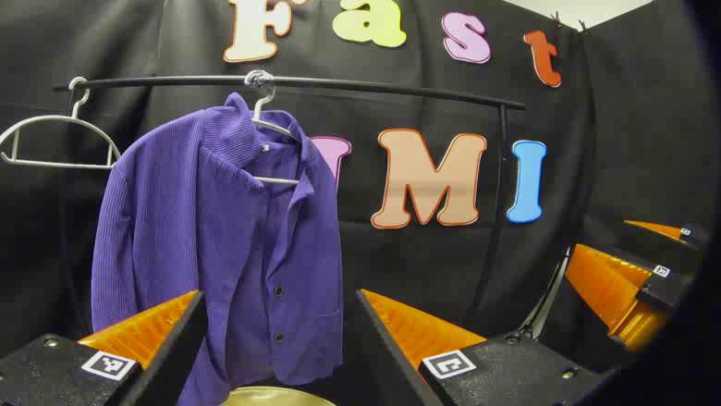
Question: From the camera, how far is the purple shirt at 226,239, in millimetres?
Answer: 374 mm.

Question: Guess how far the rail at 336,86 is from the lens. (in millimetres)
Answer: 427 mm.

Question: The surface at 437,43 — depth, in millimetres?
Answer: 775 mm.

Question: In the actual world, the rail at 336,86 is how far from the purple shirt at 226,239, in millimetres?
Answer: 309 mm.

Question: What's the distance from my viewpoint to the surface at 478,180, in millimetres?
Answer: 835 mm.

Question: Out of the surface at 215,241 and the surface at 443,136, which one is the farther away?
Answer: The surface at 443,136.

